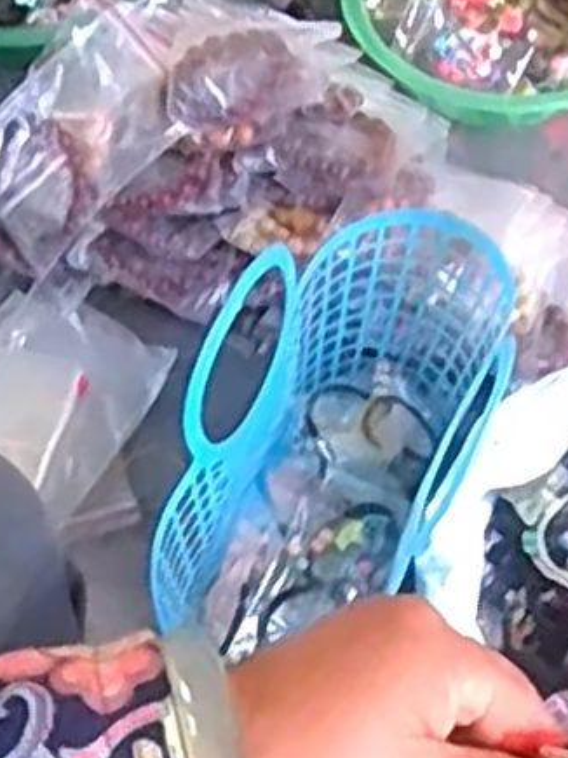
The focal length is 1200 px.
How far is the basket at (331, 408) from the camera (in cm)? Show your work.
Endpoints: (446, 213), (222, 655)
Physical span ≈ 26.5 cm
Span in pixels = √((446 - 222)² + (655 - 213)²) = 496 px
Distance = focal length · physical span / span in pixels = 1200 · 26.5 / 496 = 64.1 cm
